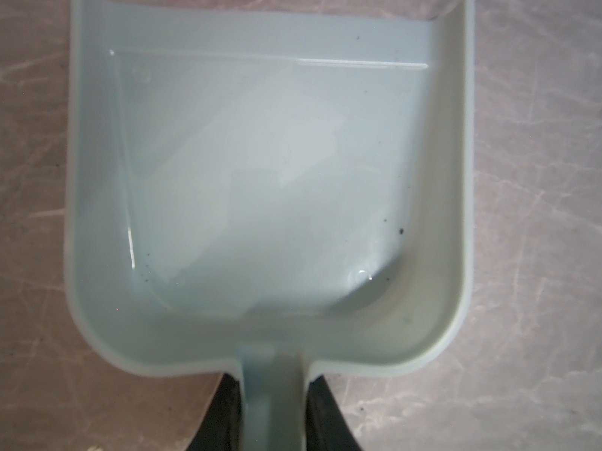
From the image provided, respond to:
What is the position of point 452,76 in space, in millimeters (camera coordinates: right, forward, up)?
(56, 101, 52)

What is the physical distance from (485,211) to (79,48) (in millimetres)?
161

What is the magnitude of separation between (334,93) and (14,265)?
13.4 cm

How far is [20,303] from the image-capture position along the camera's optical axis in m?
0.084

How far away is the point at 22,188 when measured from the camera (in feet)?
0.266

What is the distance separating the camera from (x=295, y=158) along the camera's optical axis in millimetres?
93

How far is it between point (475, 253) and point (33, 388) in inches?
7.19

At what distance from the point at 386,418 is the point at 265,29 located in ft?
0.497

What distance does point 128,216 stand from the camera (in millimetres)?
86

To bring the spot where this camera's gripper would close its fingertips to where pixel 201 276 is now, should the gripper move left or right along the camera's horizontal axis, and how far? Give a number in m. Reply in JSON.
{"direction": "left", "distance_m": 0.026}

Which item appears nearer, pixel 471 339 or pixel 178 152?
pixel 178 152

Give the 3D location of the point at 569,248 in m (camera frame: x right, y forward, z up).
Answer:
(0.109, 0.118, -0.009)

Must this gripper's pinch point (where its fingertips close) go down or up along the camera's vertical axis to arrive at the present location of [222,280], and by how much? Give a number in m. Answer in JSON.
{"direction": "up", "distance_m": 0.030}

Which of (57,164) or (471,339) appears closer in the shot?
(57,164)

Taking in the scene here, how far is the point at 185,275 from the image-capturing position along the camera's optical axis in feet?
0.298

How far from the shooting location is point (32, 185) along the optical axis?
0.268ft

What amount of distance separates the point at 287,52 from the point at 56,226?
104mm

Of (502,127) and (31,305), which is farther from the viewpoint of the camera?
(502,127)

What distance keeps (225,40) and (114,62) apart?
0.133 feet

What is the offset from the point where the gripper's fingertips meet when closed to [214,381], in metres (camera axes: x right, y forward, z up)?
(-0.024, 0.005, -0.009)

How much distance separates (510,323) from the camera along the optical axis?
117 mm

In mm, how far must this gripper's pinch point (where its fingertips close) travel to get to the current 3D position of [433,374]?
70

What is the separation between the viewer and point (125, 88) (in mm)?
83

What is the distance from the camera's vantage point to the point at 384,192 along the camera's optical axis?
100mm

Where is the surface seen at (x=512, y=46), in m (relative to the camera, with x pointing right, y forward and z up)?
(0.080, 0.105, 0.064)
